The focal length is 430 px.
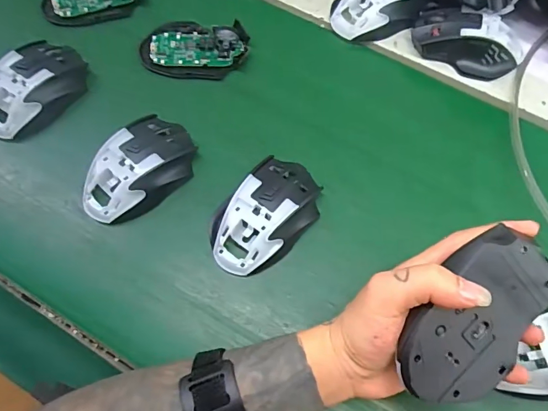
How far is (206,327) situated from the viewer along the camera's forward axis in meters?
0.355

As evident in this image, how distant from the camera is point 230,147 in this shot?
1.424ft

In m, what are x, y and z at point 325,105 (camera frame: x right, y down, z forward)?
(0.054, -0.104, 0.454)

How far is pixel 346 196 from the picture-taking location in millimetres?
420

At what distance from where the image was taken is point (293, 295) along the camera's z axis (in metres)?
0.379

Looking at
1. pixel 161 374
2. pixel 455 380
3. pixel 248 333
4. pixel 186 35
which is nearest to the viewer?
pixel 455 380

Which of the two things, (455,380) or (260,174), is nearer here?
(455,380)

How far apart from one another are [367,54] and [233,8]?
0.161 m

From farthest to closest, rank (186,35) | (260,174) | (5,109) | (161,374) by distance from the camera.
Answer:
(186,35) → (5,109) → (260,174) → (161,374)

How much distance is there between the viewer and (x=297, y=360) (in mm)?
274

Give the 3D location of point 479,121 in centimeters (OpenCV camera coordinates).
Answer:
(20.6, -8.3, 43.5)

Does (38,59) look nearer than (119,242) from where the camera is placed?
No

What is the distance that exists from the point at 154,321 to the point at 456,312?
0.234 m

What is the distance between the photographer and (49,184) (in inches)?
16.74

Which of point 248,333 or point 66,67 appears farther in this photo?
point 66,67

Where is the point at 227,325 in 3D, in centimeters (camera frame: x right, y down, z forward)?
(-3.8, 10.0, 35.8)

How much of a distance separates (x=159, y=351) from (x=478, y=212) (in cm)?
30.9

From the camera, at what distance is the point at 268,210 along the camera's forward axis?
371 millimetres

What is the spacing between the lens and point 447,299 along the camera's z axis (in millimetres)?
233

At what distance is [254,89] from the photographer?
0.461 metres

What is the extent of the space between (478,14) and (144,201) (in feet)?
1.245

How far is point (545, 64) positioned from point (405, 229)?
246 millimetres

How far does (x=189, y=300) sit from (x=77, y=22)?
1.119ft
